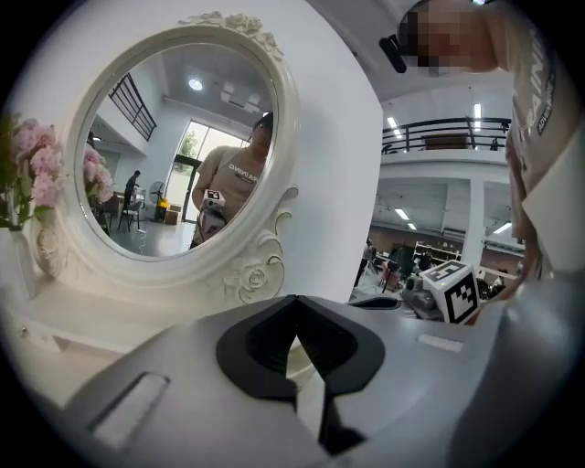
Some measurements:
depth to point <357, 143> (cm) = 51.7
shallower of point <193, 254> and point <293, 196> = point <193, 254>
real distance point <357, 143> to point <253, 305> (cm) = 68.9
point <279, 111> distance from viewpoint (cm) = 26.5
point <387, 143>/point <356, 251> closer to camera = point <356, 251>
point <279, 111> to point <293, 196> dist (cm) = 21.5
